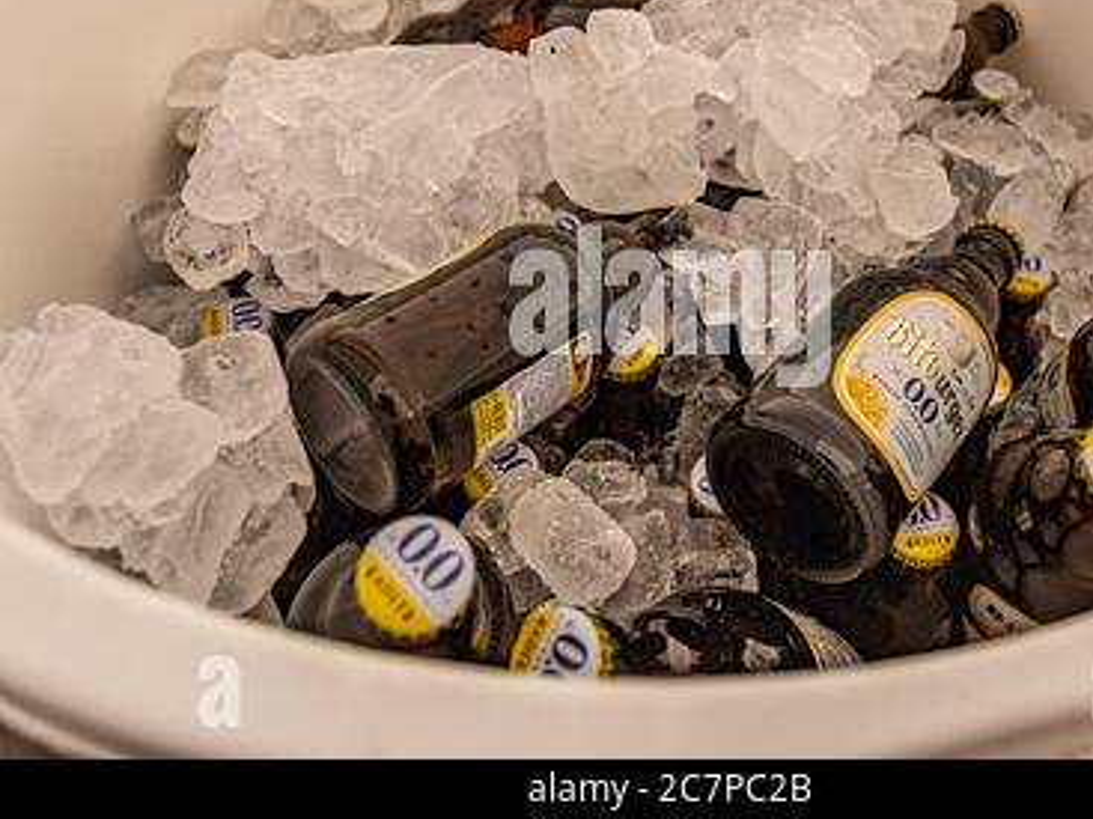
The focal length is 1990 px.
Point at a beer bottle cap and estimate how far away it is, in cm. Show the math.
Pixel: (415, 579)
Endpoints: (388, 638), (445, 522)
Size in the image = √((445 − 388)² + (638 − 522)²) = 129 px
Actual size ≈ 3.2 cm
Depth = focal length × actual size ÷ size in the image = 1990 × 3.2 ÷ 129 = 49.4 cm
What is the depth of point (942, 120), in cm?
70.5
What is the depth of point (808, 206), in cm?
66.0
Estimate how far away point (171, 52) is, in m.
0.662
